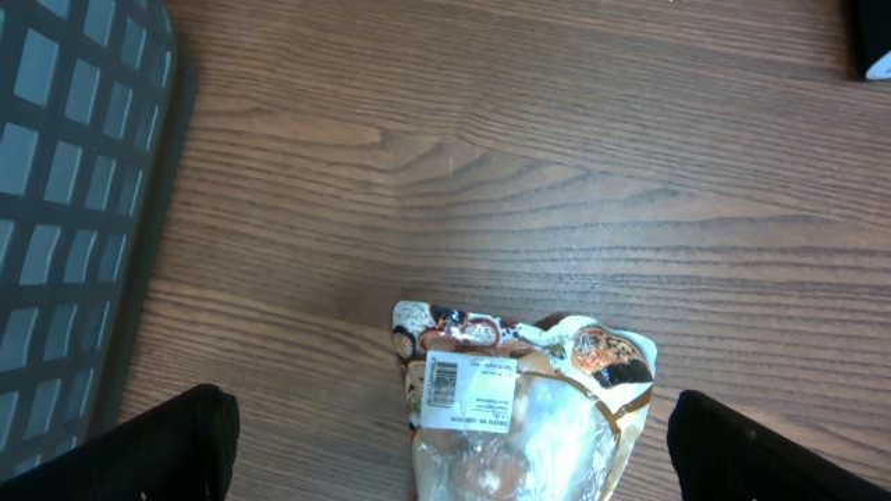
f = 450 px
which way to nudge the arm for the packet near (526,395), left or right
right
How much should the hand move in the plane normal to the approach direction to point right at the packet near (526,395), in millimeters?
43 mm to the right, 106 mm down
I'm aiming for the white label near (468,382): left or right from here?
right
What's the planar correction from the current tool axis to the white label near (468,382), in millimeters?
11 mm to the right, 97 mm down
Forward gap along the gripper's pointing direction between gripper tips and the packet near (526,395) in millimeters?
116 mm
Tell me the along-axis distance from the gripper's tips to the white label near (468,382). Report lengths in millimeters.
116 mm
